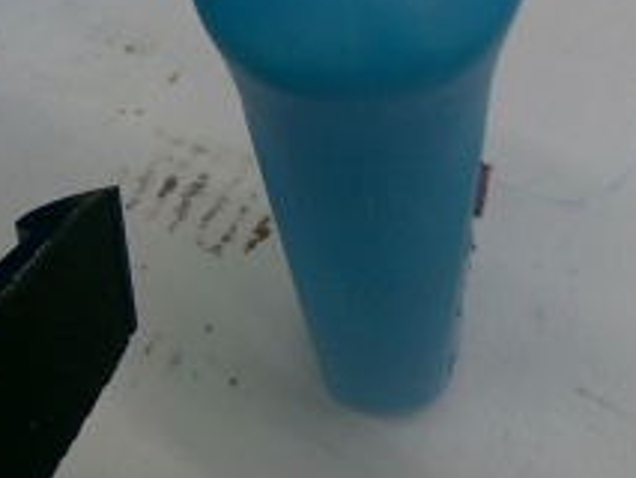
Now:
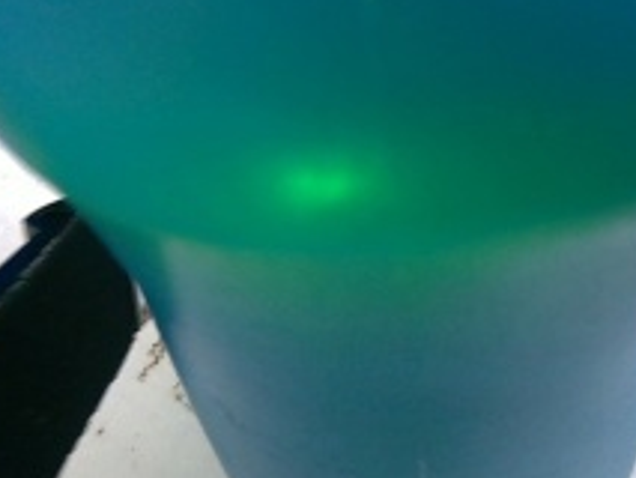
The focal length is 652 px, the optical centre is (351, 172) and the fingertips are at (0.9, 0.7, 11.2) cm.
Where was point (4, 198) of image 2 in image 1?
[41, 95]
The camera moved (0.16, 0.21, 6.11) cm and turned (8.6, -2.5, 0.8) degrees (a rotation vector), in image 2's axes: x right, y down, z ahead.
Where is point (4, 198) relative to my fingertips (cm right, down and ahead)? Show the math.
In image 1: (41, 95)
Lens distortion: small
Without the rotation = (41, 95) rotated by (-8.6, 2.5, -0.8) degrees = (77, 198)
Parallax in x = 77 - 4 = 73 px
Pixels from centre = 77 - 351 = -274 px
Depth = (focal length * move right - pixels from centre * move ahead) / parallax = (652 * 0.16 - (-274) * 6.11) / 73 = (104.32 - (-1674.14)) / 73 = 1778.46 / 73 = 24.4 cm
Right of the camera = (x - centre x) * depth / focal length = (4 - 351) * 24.4 / 652 = -13.0 cm
Down from the camera = (y - centre y) * depth / focal length = (198 - 172) * 24.4 / 652 = 1.0 cm
From the fingertips = (right, down, depth) - fingertips = (-13.0, 1.0, 24.4) - (0.9, 0.7, 11.2) = (-13.9, 0.3, 13.2) cm
Would closing now pinch that exact spot? no
